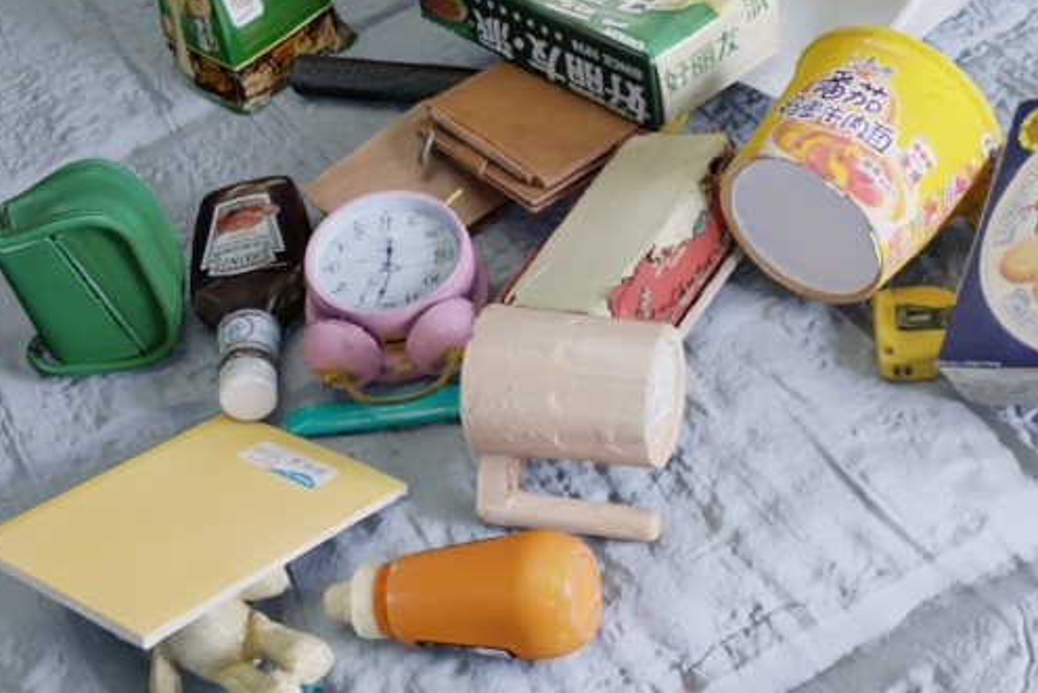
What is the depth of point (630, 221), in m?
1.100
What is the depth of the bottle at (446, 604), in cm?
101.2
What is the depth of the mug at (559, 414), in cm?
104.8
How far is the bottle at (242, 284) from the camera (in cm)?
123.0
